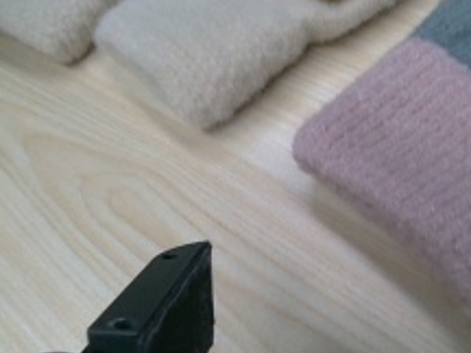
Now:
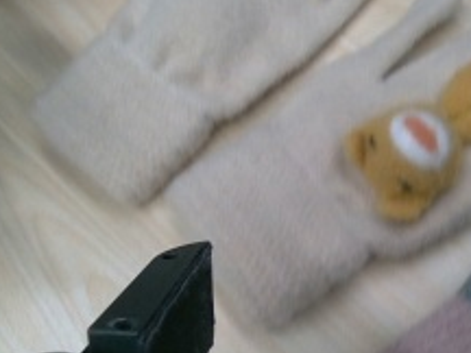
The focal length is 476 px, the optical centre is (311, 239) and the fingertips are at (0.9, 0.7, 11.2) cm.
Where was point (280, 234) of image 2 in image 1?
[208, 24]
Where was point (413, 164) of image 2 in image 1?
out of view
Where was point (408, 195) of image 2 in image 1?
out of view
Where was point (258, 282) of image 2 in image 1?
[189, 69]
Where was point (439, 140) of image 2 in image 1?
out of view
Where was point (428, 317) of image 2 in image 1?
[372, 65]
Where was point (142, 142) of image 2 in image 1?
out of view
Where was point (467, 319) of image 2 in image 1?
[415, 50]
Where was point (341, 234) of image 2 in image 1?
[274, 15]
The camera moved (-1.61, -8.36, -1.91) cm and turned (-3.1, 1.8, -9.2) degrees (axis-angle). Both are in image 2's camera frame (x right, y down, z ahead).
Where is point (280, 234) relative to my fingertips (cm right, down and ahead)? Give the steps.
In image 1: (208, 24)
Lens distortion: small
Corrected for the turn = (208, 24) rotated by (3.1, -1.8, 9.2) degrees = (228, -25)
Parallax in y = -25 - 234 = -259 px
Pixels from centre = -25 - 239 = -264 px
Depth = (focal length * move down - pixels from centre * move ahead) / parallax = (476 * (-8.36) - (-264) * (-1.91)) / (-259) = (-3979.36 - 504.24) / (-259) = -4483.6 / (-259) = 17.3 cm
Right of the camera = (x - centre x) * depth / focal length = (280 - 311) * 17.3 / 476 = -1.1 cm
Down from the camera = (y - centre y) * depth / focal length = (234 - 239) * 17.3 / 476 = -0.2 cm
Offset = (right, down, depth) - fingertips = (-1.1, -0.2, 17.3) - (0.9, 0.7, 11.2) = (-2.0, -0.9, 6.1) cm
Is that point where the fingertips would close? no
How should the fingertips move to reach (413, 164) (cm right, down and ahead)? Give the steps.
In image 1: out of view, so can't triangulate
Estimated depth ≈ 16.7 cm
Right of the camera = (x - centre x) * depth / focal length = (413 - 311) * 16.7 / 476 = 3.6 cm
Down from the camera = (y - centre y) * depth / focal length = (164 - 239) * 16.7 / 476 = -2.6 cm
Offset = (right, down, depth) - fingertips = (3.6, -2.6, 16.7) - (0.9, 0.7, 11.2) = (2.7, -3.3, 5.5) cm
Is that point where the fingertips would close? no
